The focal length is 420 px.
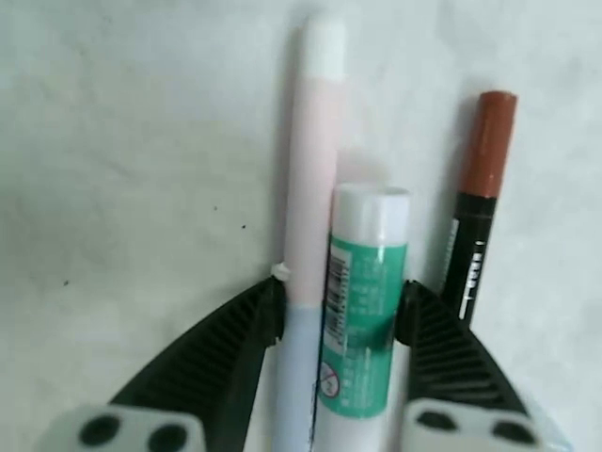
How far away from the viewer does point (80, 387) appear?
0.132m

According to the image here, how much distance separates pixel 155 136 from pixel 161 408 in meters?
0.064

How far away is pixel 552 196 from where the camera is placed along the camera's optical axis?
0.380ft

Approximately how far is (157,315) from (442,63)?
10.4 cm

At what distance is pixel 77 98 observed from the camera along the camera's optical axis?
0.345 feet

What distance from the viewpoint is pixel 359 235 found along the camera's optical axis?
0.107m

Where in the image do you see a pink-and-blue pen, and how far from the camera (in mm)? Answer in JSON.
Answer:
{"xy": [310, 170], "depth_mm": 109}

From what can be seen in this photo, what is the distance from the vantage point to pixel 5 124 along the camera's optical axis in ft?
0.350

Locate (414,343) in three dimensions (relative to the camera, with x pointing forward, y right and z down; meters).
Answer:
(0.097, 0.024, 0.027)

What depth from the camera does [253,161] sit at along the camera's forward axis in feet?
0.364

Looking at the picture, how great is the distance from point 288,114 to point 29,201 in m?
0.073

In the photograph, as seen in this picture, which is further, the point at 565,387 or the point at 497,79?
the point at 565,387

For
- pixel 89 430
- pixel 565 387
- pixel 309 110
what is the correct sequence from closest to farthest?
1. pixel 89 430
2. pixel 309 110
3. pixel 565 387

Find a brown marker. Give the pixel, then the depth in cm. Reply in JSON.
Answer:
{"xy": [480, 206], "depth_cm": 11.1}

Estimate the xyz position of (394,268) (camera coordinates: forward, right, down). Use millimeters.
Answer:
(111, 22, 11)

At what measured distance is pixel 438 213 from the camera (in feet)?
0.384

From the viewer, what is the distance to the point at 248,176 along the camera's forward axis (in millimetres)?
112

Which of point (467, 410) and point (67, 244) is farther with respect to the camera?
point (67, 244)

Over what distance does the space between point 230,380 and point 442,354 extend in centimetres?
4.6

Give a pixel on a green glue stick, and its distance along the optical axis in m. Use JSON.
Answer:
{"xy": [363, 283], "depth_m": 0.111}
